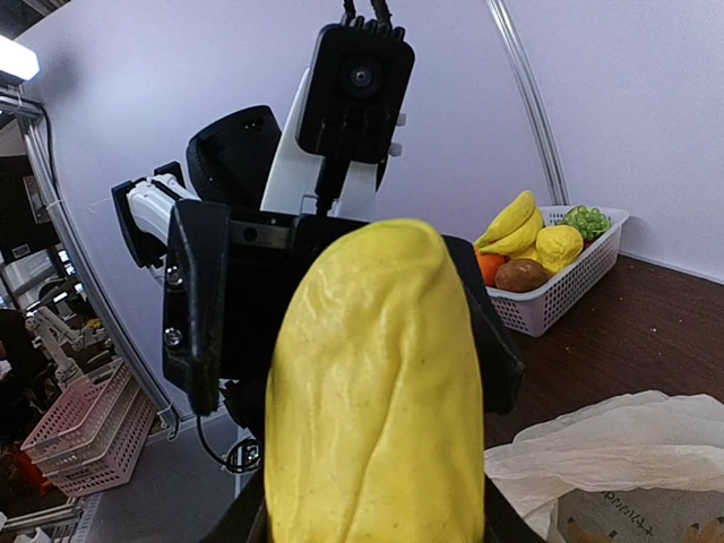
[INFO] the white slotted basket near (x=566, y=296) distance from lens (meters): 0.558
[INFO] the cream plastic bag near (x=611, y=441) distance from lens (meters): 0.200
[INFO] the spot at pixel (x=420, y=145) distance from lens (meters): 0.737
[INFO] the long yellow mango-like fruit near (x=379, y=396) distance from lens (meters): 0.063
[INFO] the spot at pixel (x=180, y=143) distance from lens (meters): 0.611
[INFO] the spot at pixel (x=604, y=123) distance from lens (meters): 0.614
[INFO] viewer distance to the spot at pixel (x=591, y=298) (meters): 0.599
